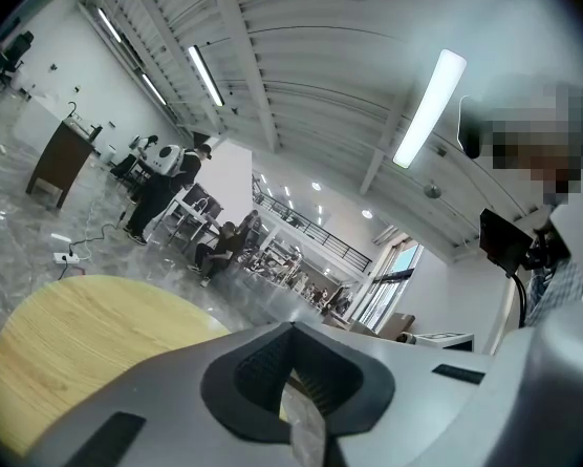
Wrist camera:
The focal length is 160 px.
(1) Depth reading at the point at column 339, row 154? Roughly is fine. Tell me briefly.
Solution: That's 2.3 metres.
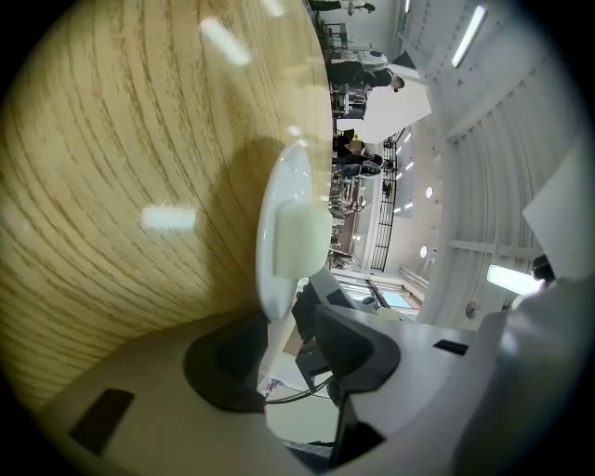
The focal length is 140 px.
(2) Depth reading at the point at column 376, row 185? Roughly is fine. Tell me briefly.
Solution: That's 5.8 metres.
